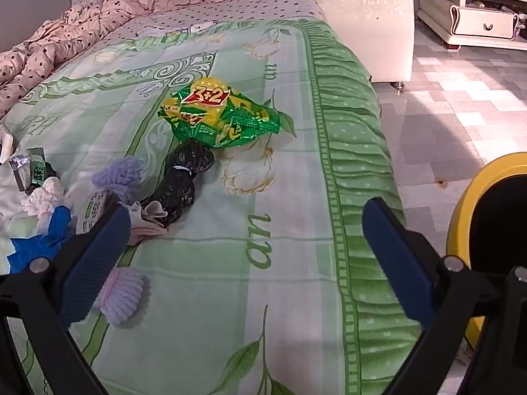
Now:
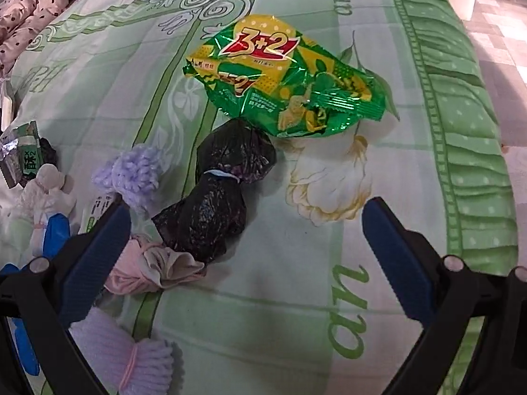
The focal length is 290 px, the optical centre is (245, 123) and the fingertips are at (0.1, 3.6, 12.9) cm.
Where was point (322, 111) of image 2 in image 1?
[238, 126]
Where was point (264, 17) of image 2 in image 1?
[210, 78]
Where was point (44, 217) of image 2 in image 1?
[51, 207]
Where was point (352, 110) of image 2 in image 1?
[257, 126]
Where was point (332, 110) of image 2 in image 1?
[244, 126]
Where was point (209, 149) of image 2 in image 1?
[172, 156]
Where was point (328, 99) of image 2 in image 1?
[241, 120]
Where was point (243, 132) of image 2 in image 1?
[194, 145]
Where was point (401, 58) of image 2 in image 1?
[304, 102]
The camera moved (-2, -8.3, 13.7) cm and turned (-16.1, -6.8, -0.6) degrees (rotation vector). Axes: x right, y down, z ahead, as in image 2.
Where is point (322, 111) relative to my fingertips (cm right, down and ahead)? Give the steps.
In image 1: (238, 126)
Lens distortion: small
Without the rotation = (238, 126) rotated by (16.1, 6.8, 0.6) degrees = (274, 42)
Parallax in y = 42 - 111 = -69 px
Pixels from centre = 42 - 123 = -81 px
Depth = (focal length × move down - pixels from centre × move ahead) / parallax = (290 × (-8.3) - (-81) × 13.7) / (-69) = (-2407 - (-1109.7)) / (-69) = -1297.3 / (-69) = 18.8 cm
Right of the camera = (x - centre x) × depth / focal length = (322 - 245) × 18.8 / 290 = 5.0 cm
Down from the camera = (y - centre y) × depth / focal length = (111 - 123) × 18.8 / 290 = -0.8 cm
Offset = (right, down, depth) - fingertips = (5.0, -0.8, 18.8) - (0.1, 3.6, 12.9) = (4.9, -4.4, 5.9) cm
Would closing now pinch that exact spot? no
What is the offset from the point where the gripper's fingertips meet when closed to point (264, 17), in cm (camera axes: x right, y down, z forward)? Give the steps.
In image 1: (210, 78)
Lens distortion: too large to triangulate
Depth by eye ≈ 24.4 cm
Right of the camera ≈ 1.7 cm
Down from the camera ≈ -9.4 cm
Offset = (right, down, depth) - fingertips = (1.7, -9.4, 24.4) - (0.1, 3.6, 12.9) = (1.6, -13.0, 11.5) cm
Would closing now pinch that exact spot? no
